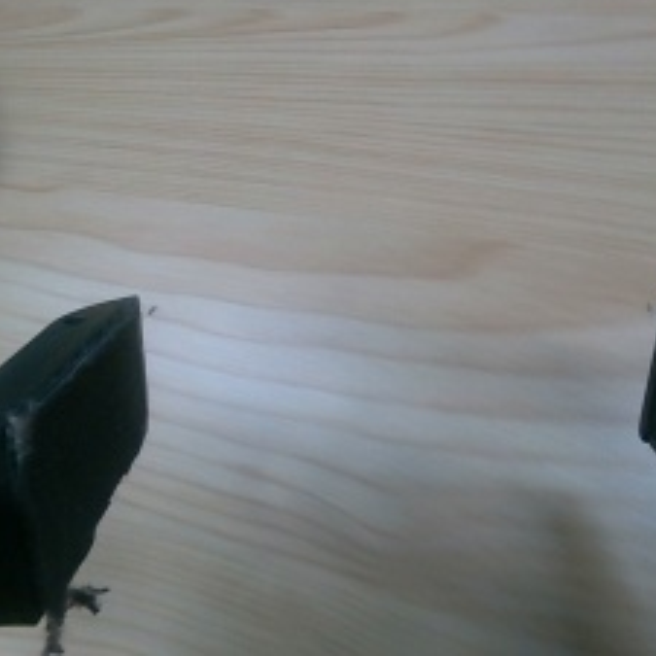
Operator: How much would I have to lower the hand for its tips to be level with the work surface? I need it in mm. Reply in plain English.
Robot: The drop is 29 millimeters.
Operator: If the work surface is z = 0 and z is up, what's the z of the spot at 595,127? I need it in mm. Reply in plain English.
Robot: It's 0 millimeters up.
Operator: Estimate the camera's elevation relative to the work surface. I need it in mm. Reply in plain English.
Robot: It's 127 millimeters up.
